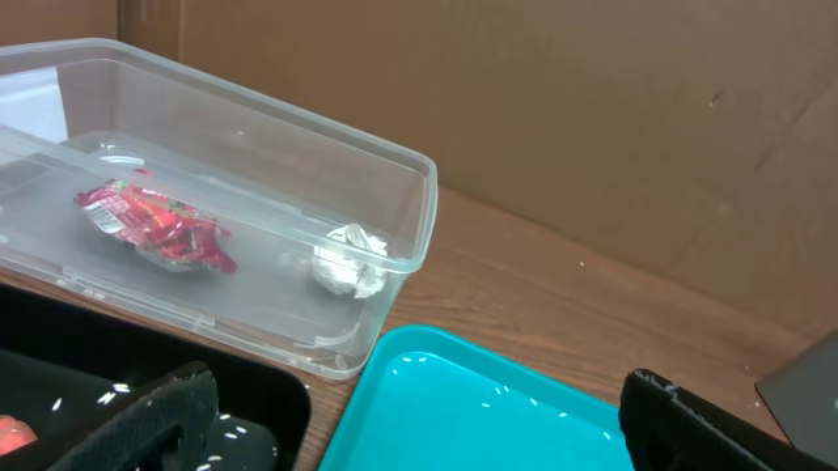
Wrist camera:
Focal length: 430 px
<question>How far ahead of the fingertips is the point at 351,257, measured along the gripper's pointing direction? [inches] Reply in plain English.</question>
<answer>The approach depth from the fingertips to the point at 351,257 is about 5.4 in.</answer>
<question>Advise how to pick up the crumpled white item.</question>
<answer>Reach in from above and pinch it gently.</answer>
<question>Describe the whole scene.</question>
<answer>A clear plastic container holding a crumpled red wrapper and a crumpled white item sits on a wood-grain surface, with a brown panel behind it. In front are a black container and a turquoise tray, both with small white bits scattered in them. Two dark gripper fingers reach in from the bottom edge, and part of a grey object shows at the right.</answer>
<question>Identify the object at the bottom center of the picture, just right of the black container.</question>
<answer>It is a bright turquoise tray with rounded corners and small white bits scattered on it.</answer>
<question>How far forward must the end effector still travel before its fingertips come level with the wrapper at 159,226? [inches] Reply in plain English.</question>
<answer>The axial distance from the jaws to the wrapper at 159,226 is 6.1 in.</answer>
<question>is it lined up with the point at 351,257 within 0.9 in or not</question>
<answer>nope</answer>
